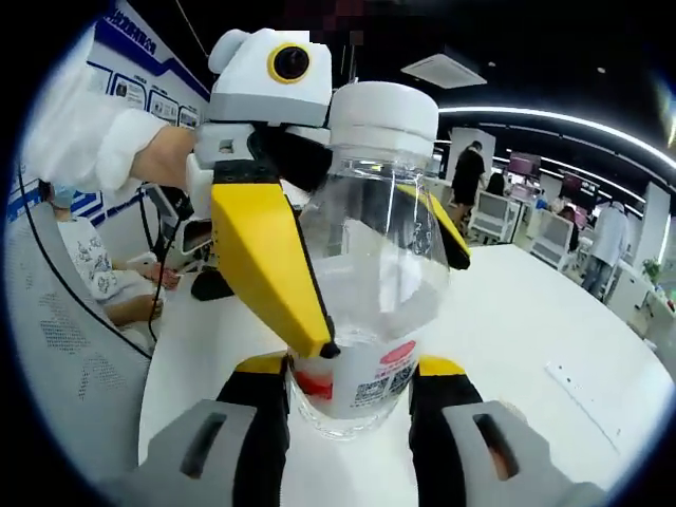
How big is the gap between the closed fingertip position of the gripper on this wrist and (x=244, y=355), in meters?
0.204

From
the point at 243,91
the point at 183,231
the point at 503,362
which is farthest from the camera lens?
the point at 183,231

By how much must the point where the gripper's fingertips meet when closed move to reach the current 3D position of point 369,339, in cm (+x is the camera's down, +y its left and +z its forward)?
(-3.3, 0.5, -7.0)

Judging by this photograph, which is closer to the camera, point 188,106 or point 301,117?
point 301,117

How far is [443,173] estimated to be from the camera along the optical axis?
498.4 centimetres

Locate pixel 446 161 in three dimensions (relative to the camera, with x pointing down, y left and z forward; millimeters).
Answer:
(-2447, -2517, 4892)

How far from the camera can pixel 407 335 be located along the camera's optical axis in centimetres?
6.0

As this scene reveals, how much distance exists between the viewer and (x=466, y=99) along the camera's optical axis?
10.444 ft

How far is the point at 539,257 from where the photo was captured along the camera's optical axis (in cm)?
172.1

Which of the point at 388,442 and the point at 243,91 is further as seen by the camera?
the point at 388,442

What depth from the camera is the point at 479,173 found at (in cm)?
260.5

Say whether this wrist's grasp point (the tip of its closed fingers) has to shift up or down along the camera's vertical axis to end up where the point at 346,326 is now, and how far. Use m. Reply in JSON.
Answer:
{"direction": "up", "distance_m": 0.038}

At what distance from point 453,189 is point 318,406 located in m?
3.632

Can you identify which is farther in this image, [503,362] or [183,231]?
[183,231]

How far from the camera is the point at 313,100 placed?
4.47 inches

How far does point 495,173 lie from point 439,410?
9.304ft

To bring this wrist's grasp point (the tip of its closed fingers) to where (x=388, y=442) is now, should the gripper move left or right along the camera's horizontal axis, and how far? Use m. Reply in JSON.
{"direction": "right", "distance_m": 0.030}

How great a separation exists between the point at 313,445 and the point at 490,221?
2.807m

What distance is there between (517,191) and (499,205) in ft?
3.275

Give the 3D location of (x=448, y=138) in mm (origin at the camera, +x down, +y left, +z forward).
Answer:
(-3088, -2636, 4785)

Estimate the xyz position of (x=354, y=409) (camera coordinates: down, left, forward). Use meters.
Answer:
(0.062, -0.003, 0.076)

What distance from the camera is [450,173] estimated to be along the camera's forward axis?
4821 mm

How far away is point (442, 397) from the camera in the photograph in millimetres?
68

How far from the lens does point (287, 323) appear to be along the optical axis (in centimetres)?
4.0

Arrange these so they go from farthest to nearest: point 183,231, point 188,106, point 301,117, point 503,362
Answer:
point 188,106, point 183,231, point 503,362, point 301,117

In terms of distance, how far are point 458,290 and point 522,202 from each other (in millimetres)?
3279

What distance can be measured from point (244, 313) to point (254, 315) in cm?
1.8
